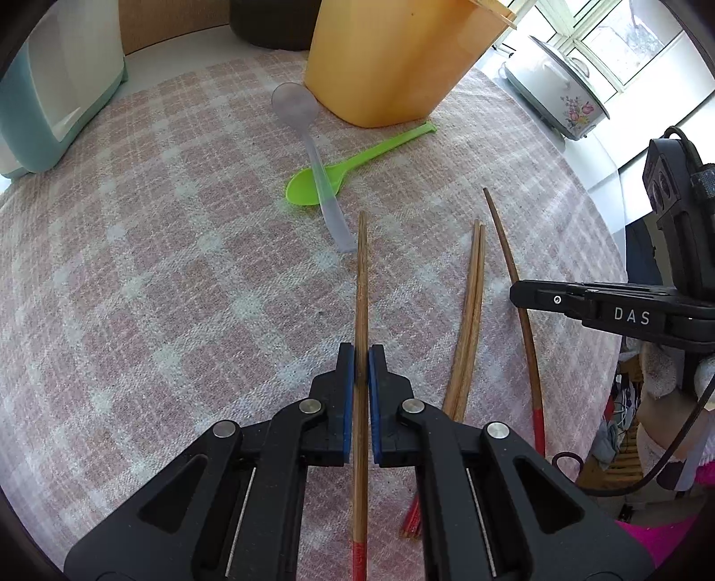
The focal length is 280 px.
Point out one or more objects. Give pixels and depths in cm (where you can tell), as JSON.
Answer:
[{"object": "pink checked cloth", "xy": [179, 291], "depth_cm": 11.5}, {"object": "green spoon", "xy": [304, 189], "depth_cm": 14.9}, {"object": "orange container", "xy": [393, 58], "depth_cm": 13.0}, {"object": "clear spoon", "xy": [313, 148]}]

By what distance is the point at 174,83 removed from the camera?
152 millimetres

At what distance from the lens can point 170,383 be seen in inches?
3.92

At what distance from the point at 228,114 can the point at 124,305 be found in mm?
148

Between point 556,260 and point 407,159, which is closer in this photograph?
point 407,159

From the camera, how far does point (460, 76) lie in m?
0.180

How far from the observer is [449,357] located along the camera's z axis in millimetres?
153

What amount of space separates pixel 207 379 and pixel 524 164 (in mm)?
383

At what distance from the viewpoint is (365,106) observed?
17.3cm

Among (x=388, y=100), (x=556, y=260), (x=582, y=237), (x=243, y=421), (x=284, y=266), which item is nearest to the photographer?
(x=243, y=421)

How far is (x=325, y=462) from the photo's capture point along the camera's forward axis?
0.065m

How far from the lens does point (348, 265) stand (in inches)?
5.94

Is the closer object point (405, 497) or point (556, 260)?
point (405, 497)

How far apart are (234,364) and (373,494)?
3.85 inches

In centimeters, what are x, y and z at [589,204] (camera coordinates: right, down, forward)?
(39.9, -13.5, 33.8)

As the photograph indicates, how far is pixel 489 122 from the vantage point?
0.290m

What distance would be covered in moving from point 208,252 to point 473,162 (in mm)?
238

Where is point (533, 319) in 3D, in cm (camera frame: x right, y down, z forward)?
(14.2, 3.0, 19.1)
